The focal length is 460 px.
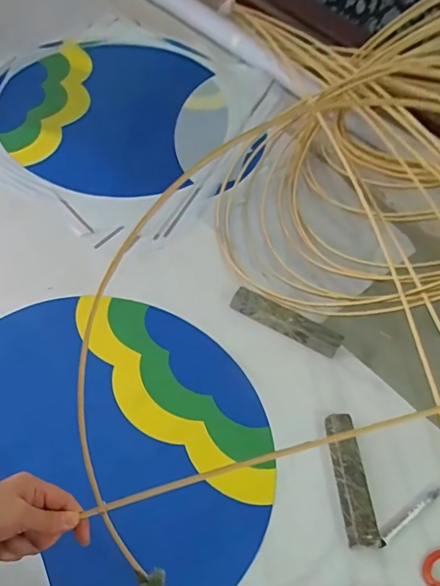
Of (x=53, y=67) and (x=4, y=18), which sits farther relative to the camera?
(x=4, y=18)

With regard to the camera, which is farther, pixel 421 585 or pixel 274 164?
pixel 274 164

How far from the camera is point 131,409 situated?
0.635m

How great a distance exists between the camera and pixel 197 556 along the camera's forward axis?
0.512 meters

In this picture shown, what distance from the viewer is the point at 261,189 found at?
964mm

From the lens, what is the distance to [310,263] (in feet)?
2.876

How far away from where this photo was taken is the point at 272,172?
0.986 metres

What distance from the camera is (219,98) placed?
1132mm

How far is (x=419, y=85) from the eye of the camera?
99.7 centimetres

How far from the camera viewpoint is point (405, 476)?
63.8 centimetres

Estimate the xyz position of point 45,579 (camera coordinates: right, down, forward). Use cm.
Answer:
(-20.1, 33.3, 44.9)

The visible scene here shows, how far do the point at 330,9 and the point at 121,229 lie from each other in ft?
4.450

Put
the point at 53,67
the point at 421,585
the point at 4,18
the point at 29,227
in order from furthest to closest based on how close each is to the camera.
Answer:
the point at 4,18, the point at 53,67, the point at 29,227, the point at 421,585

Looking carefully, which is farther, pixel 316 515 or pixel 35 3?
pixel 35 3

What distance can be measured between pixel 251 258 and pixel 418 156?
0.321 meters

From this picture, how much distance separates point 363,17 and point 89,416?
1.643 meters

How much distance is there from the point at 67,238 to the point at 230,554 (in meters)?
0.569

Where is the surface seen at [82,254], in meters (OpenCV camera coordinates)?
(-0.237, -0.058, 0.779)

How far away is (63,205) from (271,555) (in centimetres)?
66.6

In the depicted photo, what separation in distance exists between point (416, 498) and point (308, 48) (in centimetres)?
104.4

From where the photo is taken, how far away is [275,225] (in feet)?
2.997

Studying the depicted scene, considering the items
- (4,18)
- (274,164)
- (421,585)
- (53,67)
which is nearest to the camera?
(421,585)

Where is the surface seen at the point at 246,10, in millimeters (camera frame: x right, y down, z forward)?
(40, -665, 1350)
